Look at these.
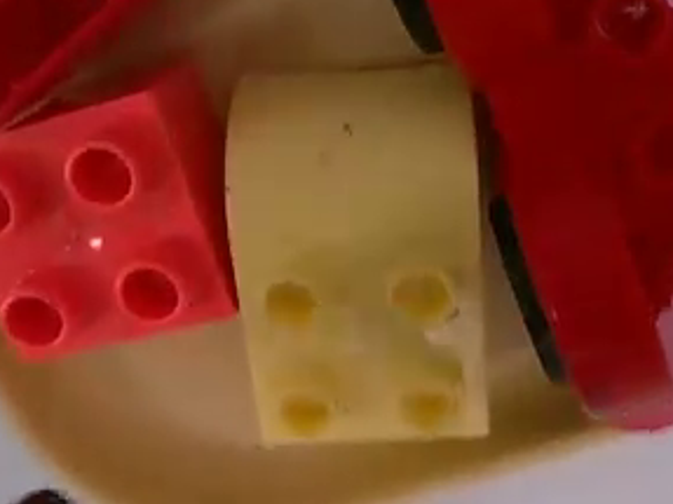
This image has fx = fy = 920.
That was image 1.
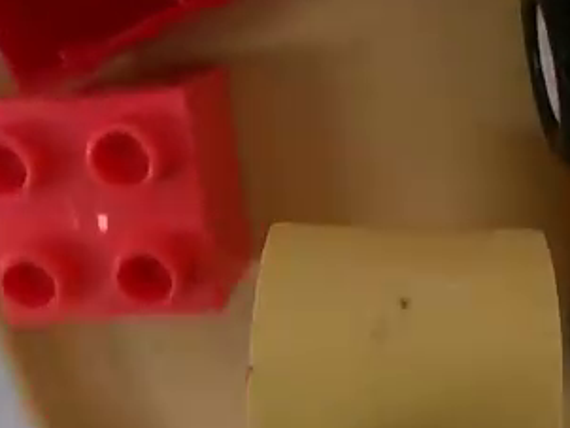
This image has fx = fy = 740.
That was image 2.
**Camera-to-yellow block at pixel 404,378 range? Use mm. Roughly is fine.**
Estimated at 72 millimeters.

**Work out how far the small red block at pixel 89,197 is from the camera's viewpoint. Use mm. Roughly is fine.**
The small red block at pixel 89,197 sits about 103 millimeters away.

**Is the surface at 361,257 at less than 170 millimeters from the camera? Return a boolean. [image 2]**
True

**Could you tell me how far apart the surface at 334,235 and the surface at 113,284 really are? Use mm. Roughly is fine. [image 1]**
My estimate is 31 millimeters.

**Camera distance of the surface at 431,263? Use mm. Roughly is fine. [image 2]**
78 millimeters, roughly.

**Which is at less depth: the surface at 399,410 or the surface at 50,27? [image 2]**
The surface at 399,410 is nearer.

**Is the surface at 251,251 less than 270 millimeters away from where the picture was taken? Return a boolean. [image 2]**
True

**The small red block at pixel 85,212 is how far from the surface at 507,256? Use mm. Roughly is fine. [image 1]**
approx 56 millimeters

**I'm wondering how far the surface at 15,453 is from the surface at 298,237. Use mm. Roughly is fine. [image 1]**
78 millimeters

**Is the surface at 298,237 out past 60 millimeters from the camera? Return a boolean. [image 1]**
True

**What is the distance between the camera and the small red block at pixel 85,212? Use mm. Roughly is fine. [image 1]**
Looks like 125 millimeters.

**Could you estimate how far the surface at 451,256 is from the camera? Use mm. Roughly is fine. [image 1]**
About 121 millimeters from the camera.

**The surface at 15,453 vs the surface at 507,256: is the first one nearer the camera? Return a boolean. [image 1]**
False

